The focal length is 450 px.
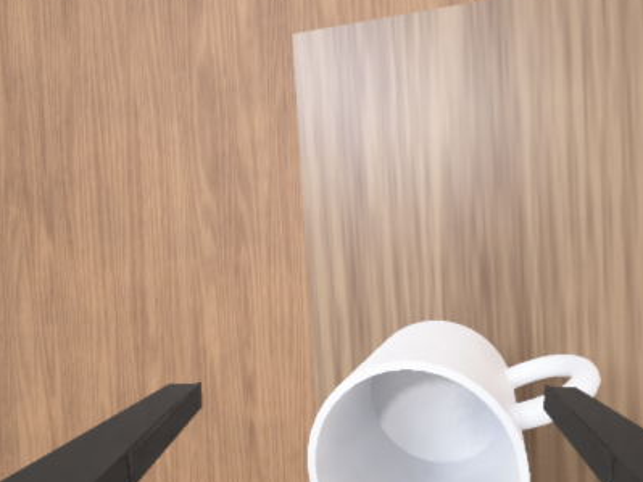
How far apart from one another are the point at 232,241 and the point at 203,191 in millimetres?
37

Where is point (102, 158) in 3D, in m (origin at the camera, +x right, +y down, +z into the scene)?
(-0.142, -0.052, 0.325)

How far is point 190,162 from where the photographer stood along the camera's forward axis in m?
0.30

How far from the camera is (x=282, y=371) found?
27.8 cm

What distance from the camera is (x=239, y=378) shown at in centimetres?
28.8

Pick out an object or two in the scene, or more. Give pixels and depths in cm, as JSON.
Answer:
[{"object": "mug", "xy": [431, 450], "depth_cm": 24.0}]

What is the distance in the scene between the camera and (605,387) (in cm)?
21.3

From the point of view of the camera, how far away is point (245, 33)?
0.946 ft

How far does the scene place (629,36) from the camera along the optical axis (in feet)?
0.70

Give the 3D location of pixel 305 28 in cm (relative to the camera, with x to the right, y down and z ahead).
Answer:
(-0.7, -12.2, 27.5)

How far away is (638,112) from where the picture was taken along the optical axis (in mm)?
210

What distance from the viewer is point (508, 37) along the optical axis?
0.766 ft
